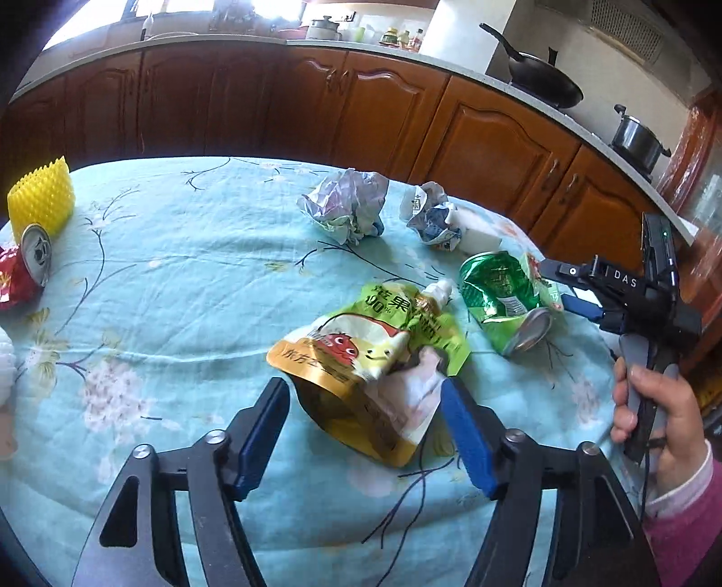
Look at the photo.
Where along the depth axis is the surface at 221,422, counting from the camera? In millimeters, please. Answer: It's 124 mm away.
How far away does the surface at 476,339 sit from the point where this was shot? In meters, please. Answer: It's about 0.220 m away.
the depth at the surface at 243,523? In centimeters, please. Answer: Estimated at 9.2 cm.
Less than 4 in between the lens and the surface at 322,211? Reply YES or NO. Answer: NO.
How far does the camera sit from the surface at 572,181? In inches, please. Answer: Roughly 24.0 in from the viewpoint.
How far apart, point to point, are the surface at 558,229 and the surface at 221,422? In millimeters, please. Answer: That's roughly 952 mm.
